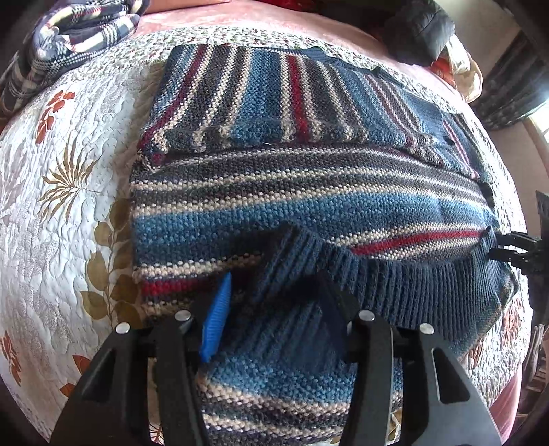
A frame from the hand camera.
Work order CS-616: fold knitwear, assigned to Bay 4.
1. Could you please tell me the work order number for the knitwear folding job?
The work order number is CS-616.
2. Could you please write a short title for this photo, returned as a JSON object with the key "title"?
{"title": "Robot Grippers Folding a Striped Knitted Sweater"}
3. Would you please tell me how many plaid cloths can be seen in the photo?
There is one plaid cloth.
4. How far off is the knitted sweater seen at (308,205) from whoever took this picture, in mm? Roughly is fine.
142 millimeters
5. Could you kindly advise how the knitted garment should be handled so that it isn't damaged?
Gently, without pulling or snagging
